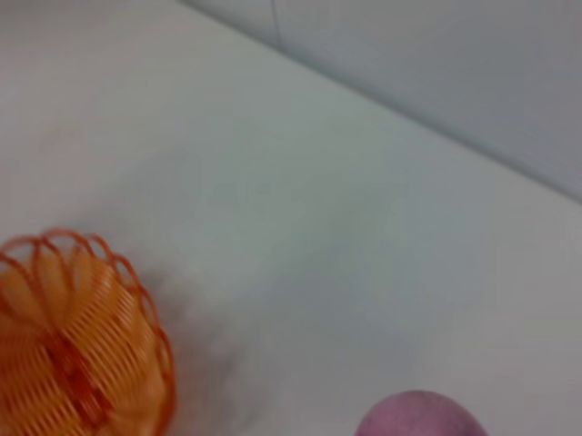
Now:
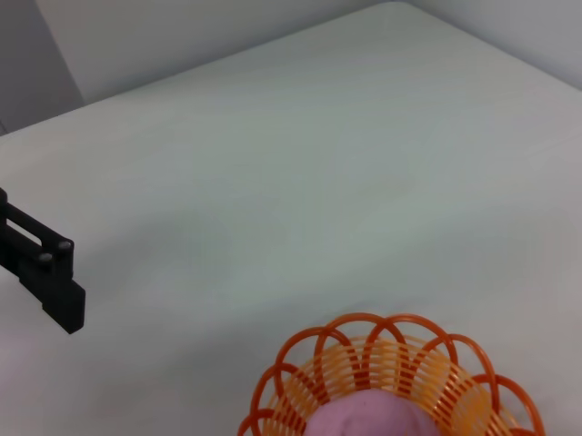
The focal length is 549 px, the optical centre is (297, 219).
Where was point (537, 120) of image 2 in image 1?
[186, 60]
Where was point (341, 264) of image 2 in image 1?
[26, 210]
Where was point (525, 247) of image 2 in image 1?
[168, 164]
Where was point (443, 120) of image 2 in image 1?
[113, 71]
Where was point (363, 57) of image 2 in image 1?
[45, 21]
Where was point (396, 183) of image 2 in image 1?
[72, 133]
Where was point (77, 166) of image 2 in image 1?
out of view
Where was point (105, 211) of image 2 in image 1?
out of view
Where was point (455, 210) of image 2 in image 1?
[119, 146]
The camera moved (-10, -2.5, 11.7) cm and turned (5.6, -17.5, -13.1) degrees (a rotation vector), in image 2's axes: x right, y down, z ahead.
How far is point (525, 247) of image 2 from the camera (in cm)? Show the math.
In image 1: (168, 164)
Lens distortion: small
Without the rotation = (168, 164) rotated by (-5.6, 17.5, 13.1) degrees = (346, 210)
Shift in x = 346 − 525 = -179 px
Pixels from centre = 346 − 297 = 49 px
Depth = (focal length × move right − pixels from centre × move ahead) ÷ shift = (549 × (-10) − 49 × 11.7) ÷ (-179) = (-5490 − 573.3) ÷ (-179) = -6063.3 ÷ (-179) = 33.9 cm
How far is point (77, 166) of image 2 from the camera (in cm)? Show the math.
In image 1: out of view, so can't triangulate
Depth ≈ 52.2 cm
